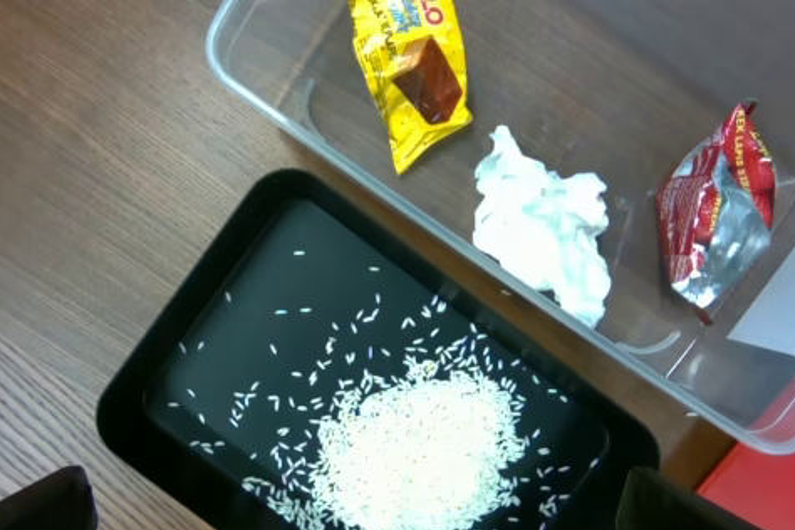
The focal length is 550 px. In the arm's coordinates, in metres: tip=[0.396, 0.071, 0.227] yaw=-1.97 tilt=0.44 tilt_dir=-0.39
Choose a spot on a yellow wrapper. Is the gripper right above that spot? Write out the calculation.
Yellow wrapper: at (406, 32)
Where the gripper would land: (363, 352)
Gap right in the image: about 0.021 m
Gap up in the image: about 0.166 m
Image right, in the arm's axes = (cos(yaw), sin(yaw)) = (cos(-1.97), sin(-1.97)) = (-0.389, -0.921)
Image up, in the arm's axes = (-sin(yaw), cos(yaw)) = (0.921, -0.389)
Move = gap right * image right + gap up * image up = 0.021 * (-0.389, -0.921) + 0.166 * (0.921, -0.389) = (0.145, -0.084) m
New position = tip + move = (0.396, 0.071) + (0.145, -0.084) = (0.541, -0.013) m
Length of the move = sqrt(0.145^2 + (-0.084)^2) = 0.168 m
Lined up (within 0.02 m)? 0.168 >= 0.02, so no
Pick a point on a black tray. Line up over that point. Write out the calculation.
Black tray: at (299, 254)
Where the gripper would land: (363, 352)
Gap right in the image: about -0.039 m
Gap up in the image: about 0.059 m
Image right, in the arm's axes = (cos(yaw), sin(yaw)) = (cos(-1.97), sin(-1.97)) = (-0.389, -0.921)
Image up, in the arm's axes = (-sin(yaw), cos(yaw)) = (0.921, -0.389)
Move = gap right * image right + gap up * image up = -0.039 * (-0.389, -0.921) + 0.059 * (0.921, -0.389) = (0.070, 0.013) m
New position = tip + move = (0.396, 0.071) + (0.070, 0.013) = (0.466, 0.084) m
Length of the move = sqrt(0.070^2 + 0.013^2) = 0.071 m
Lined up before the move (within 0.02 m)? 0.071 >= 0.02, so no
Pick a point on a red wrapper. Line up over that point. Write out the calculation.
Red wrapper: at (717, 193)
Where the gripper would land: (363, 352)
Gap right in the image: about 0.181 m
Gap up in the image: about 0.087 m
Image right, in the arm's axes = (cos(yaw), sin(yaw)) = (cos(-1.97), sin(-1.97)) = (-0.389, -0.921)
Image up, in the arm's axes = (-sin(yaw), cos(yaw)) = (0.921, -0.389)
Move = gap right * image right + gap up * image up = 0.181 * (-0.389, -0.921) + 0.087 * (0.921, -0.389) = (0.010, -0.201) m
New position = tip + move = (0.396, 0.071) + (0.010, -0.201) = (0.406, -0.130) m
Length of the move = sqrt(0.010^2 + (-0.201)^2) = 0.201 m
Lined up before the move (within 0.02 m)? 0.201 >= 0.02, so no
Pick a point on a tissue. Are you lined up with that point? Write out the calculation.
Tissue: at (540, 212)
Where the gripper would land: (363, 352)
Gap right in the image: about 0.096 m
Gap up in the image: about 0.081 m
Image right, in the arm's axes = (cos(yaw), sin(yaw)) = (cos(-1.97), sin(-1.97)) = (-0.389, -0.921)
Image up, in the arm's axes = (-sin(yaw), cos(yaw)) = (0.921, -0.389)
Move = gap right * image right + gap up * image up = 0.096 * (-0.389, -0.921) + 0.081 * (0.921, -0.389) = (0.037, -0.120) m
New position = tip + move = (0.396, 0.071) + (0.037, -0.120) = (0.433, -0.049) m
Length of the move = sqrt(0.037^2 + (-0.120)^2) = 0.126 m
Lined up (within 0.02 m)? 0.126 >= 0.02, so no
